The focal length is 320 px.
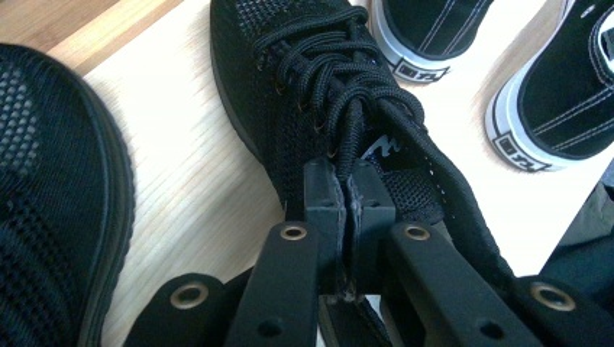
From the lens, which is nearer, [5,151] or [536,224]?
[5,151]

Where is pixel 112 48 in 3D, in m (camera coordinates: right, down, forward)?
(-0.130, -0.084, 0.208)

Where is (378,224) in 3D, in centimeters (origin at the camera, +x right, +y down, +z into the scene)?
(1.9, 1.3, 8.2)

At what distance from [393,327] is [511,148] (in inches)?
7.01

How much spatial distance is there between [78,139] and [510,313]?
7.32 inches

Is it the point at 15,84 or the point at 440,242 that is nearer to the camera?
the point at 440,242

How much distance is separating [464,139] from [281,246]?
193 millimetres

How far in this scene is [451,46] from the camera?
189mm

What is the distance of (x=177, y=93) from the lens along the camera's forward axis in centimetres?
20.9

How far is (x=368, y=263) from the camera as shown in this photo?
8.4cm

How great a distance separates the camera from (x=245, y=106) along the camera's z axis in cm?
17.3

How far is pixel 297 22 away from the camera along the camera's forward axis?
14.9 centimetres

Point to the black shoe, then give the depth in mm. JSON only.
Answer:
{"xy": [341, 109], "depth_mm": 110}

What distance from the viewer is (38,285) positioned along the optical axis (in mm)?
124

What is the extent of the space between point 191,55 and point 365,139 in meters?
0.160

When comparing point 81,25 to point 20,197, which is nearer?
point 20,197

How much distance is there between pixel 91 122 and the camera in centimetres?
16.7

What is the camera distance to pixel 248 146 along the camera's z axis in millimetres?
193
